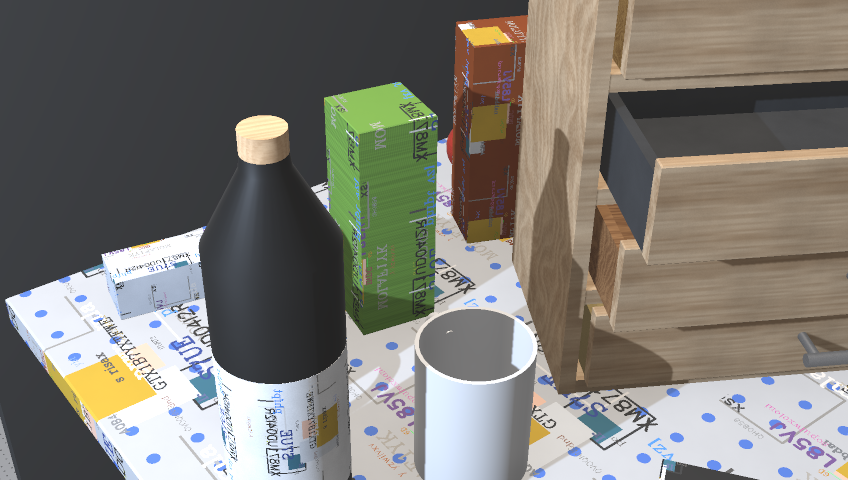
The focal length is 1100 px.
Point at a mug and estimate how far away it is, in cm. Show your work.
Location: (471, 411)
Edges: (414, 392), (533, 392)
Span in pixels = 533 − 414 = 119 px
Physical span ≈ 8.5 cm
Depth = focal length × physical span ÷ span in pixels = 1100 × 8.5 ÷ 119 = 78.6 cm
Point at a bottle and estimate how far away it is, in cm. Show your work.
Location: (277, 317)
Edges: (205, 301), (344, 296)
Span in pixels = √((344 − 205)² + (301 − 296)²) = 139 px
Physical span ≈ 8.5 cm
Depth = focal length × physical span ÷ span in pixels = 1100 × 8.5 ÷ 139 = 67.3 cm
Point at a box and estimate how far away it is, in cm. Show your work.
Location: (384, 202)
Edges: (379, 86), (390, 326)
Span in pixels = √((390 − 379)² + (326 − 86)²) = 240 px
Physical span ≈ 21.2 cm
Depth = focal length × physical span ÷ span in pixels = 1100 × 21.2 ÷ 240 = 97.2 cm
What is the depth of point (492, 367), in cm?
84.7
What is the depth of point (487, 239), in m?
1.09
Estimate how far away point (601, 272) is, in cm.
83.8
